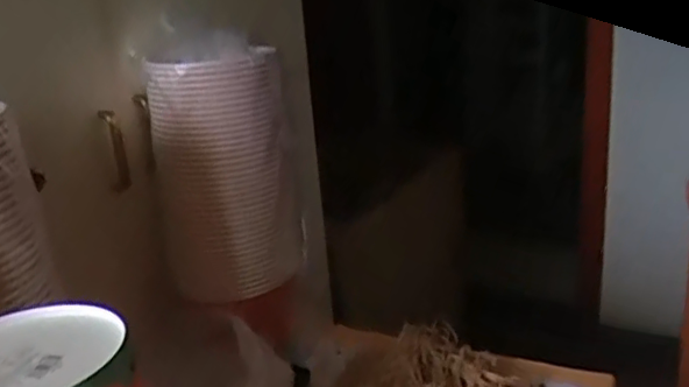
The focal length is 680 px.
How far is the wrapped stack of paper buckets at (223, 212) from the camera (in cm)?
85.7
